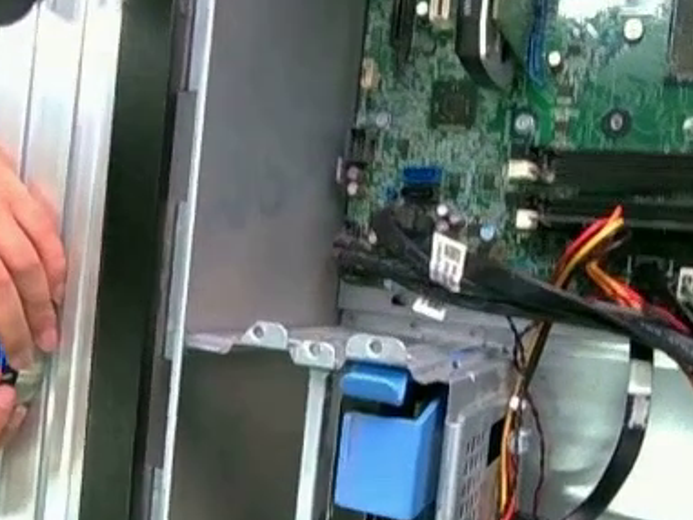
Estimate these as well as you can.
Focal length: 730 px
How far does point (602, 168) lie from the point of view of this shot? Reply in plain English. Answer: Point (602, 168) lies at roughly 29.7 centimetres from the camera.
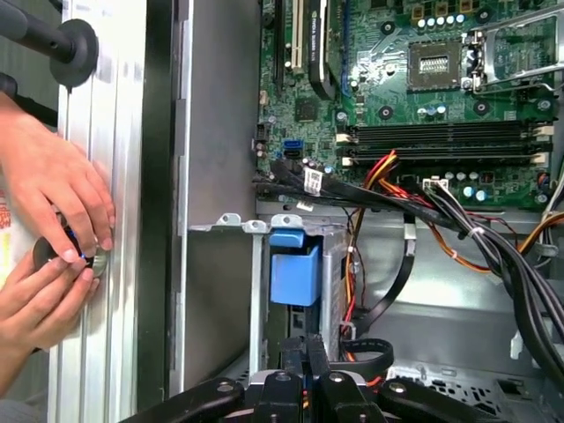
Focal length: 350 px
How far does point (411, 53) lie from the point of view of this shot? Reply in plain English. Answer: Point (411, 53) lies at roughly 29.5 centimetres from the camera.
